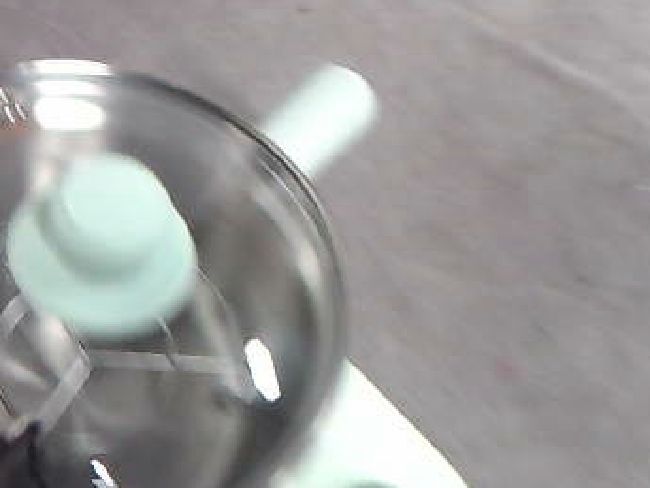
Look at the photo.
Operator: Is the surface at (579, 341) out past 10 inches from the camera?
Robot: Yes.
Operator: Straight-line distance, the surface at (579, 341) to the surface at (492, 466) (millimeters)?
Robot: 101
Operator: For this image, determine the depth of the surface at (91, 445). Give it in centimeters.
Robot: 26.8
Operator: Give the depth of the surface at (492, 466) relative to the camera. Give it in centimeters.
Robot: 42.8
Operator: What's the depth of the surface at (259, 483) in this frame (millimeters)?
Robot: 252
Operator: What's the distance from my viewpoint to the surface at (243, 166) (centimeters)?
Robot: 29.2
